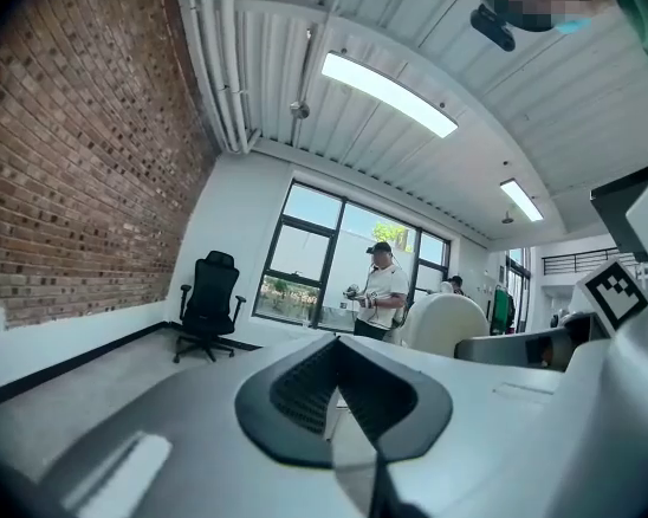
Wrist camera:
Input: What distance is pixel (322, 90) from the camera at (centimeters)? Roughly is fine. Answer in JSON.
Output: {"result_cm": 132}
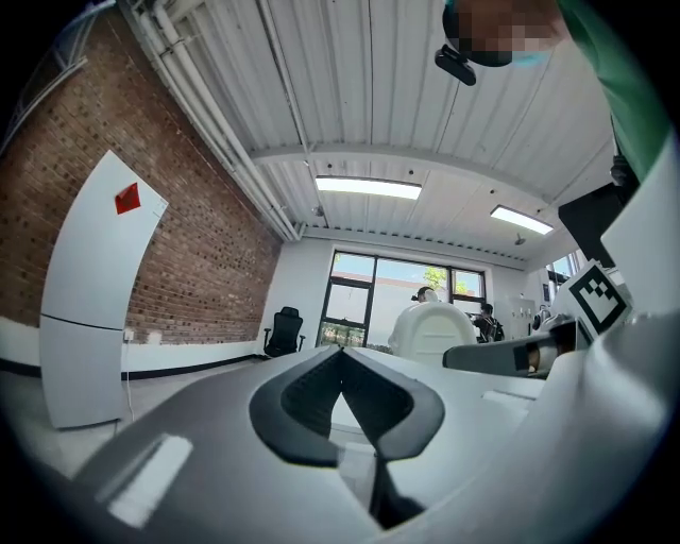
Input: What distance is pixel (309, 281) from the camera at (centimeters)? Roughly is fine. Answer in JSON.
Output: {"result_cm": 306}
